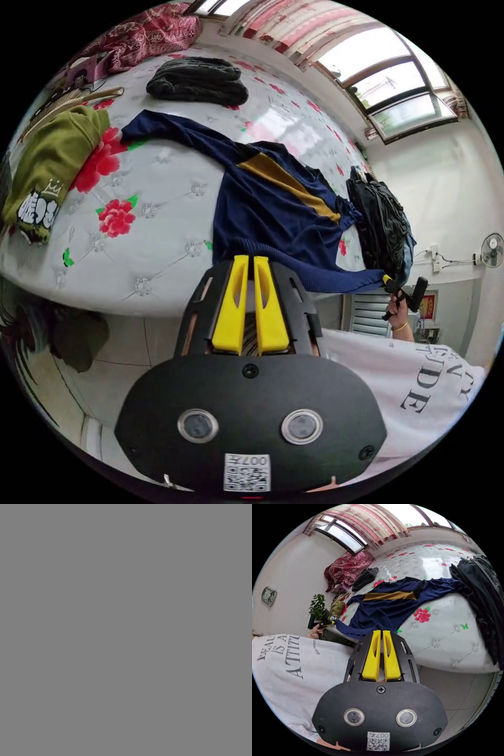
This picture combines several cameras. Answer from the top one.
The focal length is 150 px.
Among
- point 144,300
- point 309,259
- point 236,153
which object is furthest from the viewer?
point 309,259

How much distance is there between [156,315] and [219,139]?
468 mm

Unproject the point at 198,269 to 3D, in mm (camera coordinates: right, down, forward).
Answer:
(-111, 26, 284)

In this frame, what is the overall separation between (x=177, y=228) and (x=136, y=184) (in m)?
0.14

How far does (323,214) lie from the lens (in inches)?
21.07

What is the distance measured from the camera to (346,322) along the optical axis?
6.168 ft

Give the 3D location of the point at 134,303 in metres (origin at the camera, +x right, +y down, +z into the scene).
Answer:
(-0.223, 0.087, 0.212)

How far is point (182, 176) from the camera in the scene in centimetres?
29.2

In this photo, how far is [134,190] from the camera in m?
0.23

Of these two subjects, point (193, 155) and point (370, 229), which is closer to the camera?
point (193, 155)

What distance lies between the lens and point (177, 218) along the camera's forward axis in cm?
27.8

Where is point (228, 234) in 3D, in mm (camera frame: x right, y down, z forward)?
(-58, -50, 328)

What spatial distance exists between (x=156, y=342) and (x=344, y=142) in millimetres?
2589

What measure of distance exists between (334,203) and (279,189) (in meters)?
0.36

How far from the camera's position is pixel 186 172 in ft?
0.98

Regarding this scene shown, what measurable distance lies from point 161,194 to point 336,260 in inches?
24.95

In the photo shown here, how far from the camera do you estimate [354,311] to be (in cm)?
186.6

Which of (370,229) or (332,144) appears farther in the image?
(332,144)

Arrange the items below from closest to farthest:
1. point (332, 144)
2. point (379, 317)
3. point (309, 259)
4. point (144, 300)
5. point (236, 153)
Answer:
point (144, 300), point (236, 153), point (309, 259), point (332, 144), point (379, 317)

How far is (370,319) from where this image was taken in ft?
5.29

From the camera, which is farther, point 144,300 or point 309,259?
point 309,259

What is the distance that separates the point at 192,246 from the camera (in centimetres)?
28.5

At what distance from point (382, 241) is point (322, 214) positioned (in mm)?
650
